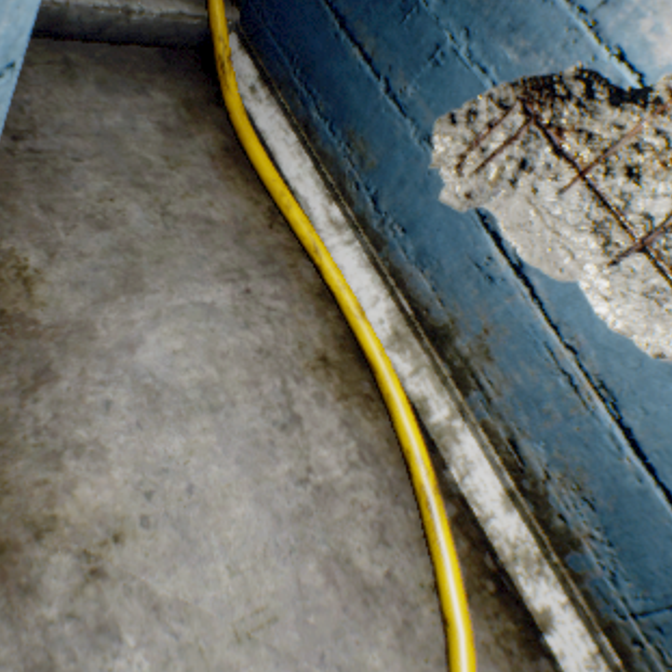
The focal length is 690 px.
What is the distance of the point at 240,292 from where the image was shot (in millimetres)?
2486

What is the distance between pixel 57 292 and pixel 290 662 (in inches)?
48.7

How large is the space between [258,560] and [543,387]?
3.45 ft

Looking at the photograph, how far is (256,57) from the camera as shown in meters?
2.99

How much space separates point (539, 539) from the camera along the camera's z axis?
2.49 metres

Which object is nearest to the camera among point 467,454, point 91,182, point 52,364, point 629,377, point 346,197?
point 52,364

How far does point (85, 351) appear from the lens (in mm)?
2023

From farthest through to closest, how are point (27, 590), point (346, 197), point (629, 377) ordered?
1. point (346, 197)
2. point (629, 377)
3. point (27, 590)

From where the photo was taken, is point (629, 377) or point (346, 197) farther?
point (346, 197)

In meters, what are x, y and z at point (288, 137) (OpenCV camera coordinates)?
(-0.21, -0.87, 2.92)

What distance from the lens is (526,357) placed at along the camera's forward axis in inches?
94.3

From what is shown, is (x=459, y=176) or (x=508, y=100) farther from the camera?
(x=459, y=176)

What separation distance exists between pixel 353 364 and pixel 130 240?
933 millimetres

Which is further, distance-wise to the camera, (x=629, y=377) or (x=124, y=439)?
(x=629, y=377)

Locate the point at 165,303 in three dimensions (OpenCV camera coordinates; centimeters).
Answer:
(-58, -12, 227)

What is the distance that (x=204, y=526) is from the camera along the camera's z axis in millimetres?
1992

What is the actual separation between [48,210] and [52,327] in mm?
449

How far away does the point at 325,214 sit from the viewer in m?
2.83

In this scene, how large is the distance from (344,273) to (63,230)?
1.11 meters

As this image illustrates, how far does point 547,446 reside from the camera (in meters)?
2.41

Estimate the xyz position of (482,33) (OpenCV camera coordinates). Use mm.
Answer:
(469, -993, 2239)

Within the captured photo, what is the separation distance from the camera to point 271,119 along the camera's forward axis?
2.95 meters

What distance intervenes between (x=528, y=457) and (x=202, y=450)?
1.09 metres
